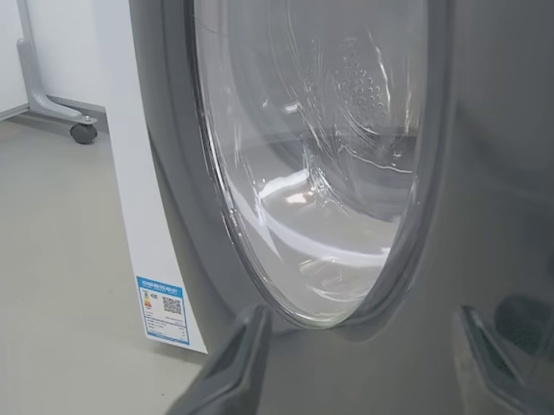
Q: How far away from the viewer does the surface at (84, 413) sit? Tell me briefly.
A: Around 623 millimeters.
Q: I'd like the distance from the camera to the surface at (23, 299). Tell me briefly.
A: Somewhere near 807 millimeters.
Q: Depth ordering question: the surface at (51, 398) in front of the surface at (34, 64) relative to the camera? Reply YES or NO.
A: YES
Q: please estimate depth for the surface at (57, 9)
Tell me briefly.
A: 1254 millimeters from the camera.
